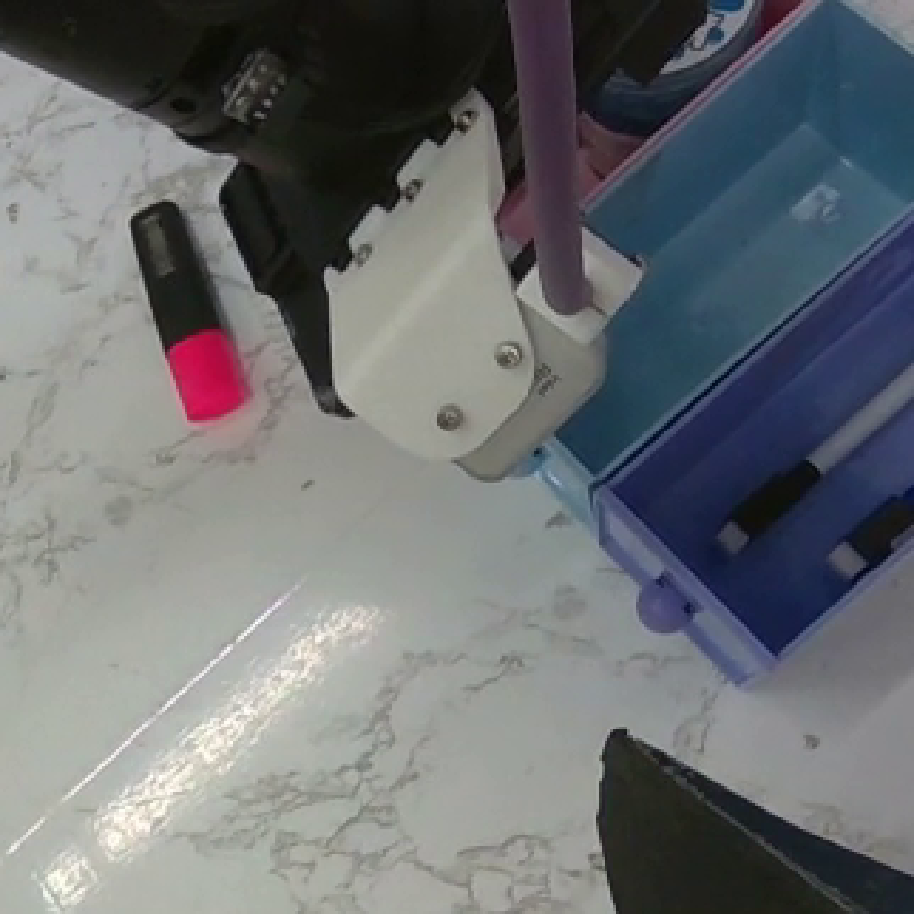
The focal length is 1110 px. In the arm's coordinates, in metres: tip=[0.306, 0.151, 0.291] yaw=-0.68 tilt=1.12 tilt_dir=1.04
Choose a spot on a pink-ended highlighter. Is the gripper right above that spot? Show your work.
Pink-ended highlighter: at (202, 359)
Going straight down, the gripper lands at: (507, 836)
Offset right in the picture ≈ -0.115 m
Offset up in the picture ≈ 0.196 m
Picture right, in the arm's axes = (cos(yaw), sin(yaw)) = (cos(-0.68), sin(-0.68)) = (0.778, -0.629)
Picture up, in the arm's axes = (-sin(yaw), cos(yaw)) = (0.629, 0.778)
Move = offset right × picture right + offset up × picture up = -0.115 × (0.778, -0.629) + 0.196 × (0.629, 0.778) = (0.034, 0.225) m
New position = tip + move = (0.306, 0.151) + (0.034, 0.225) = (0.340, 0.376) m
Distance to move = √(0.034² + 0.225²) = 0.228 m
Lined up (within 0.02 m)? 0.228 ≥ 0.02, so no
